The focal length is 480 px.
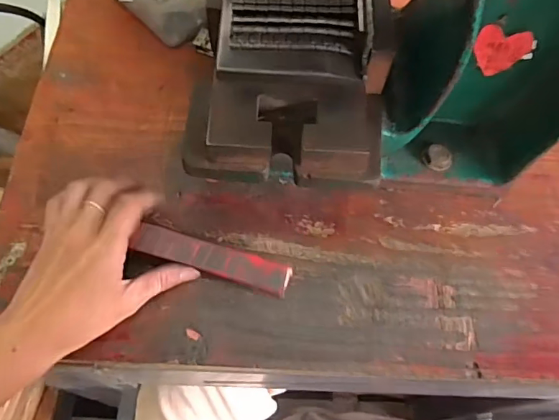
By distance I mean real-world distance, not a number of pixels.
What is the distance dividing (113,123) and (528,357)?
385 millimetres

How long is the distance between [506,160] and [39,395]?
1.720 feet

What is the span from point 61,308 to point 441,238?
285 millimetres

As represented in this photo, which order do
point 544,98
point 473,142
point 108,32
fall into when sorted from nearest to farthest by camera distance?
point 544,98 → point 473,142 → point 108,32

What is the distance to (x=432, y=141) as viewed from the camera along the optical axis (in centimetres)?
40.5

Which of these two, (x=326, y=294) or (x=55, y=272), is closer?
(x=55, y=272)

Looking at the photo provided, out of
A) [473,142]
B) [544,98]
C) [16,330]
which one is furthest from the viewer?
[473,142]

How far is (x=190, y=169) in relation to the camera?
0.32 metres

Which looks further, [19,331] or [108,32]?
[108,32]

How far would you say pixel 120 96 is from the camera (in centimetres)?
44.0

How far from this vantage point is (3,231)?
37.3 centimetres

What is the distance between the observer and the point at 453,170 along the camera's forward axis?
40.2 cm

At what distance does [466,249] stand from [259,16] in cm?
24.0

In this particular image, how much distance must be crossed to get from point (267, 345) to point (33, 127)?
0.903 feet

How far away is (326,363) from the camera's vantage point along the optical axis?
346mm

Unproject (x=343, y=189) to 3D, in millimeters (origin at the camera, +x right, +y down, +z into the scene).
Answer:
(53, -17, 404)

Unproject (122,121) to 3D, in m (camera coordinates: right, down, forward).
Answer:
(-0.141, -0.079, 0.431)

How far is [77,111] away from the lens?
0.43 metres

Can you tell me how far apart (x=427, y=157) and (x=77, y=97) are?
31.4 centimetres

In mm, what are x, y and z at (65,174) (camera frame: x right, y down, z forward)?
(-179, -30, 401)

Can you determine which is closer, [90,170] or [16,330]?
[16,330]

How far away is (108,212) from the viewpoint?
32.2 cm

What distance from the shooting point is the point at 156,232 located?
35.2cm
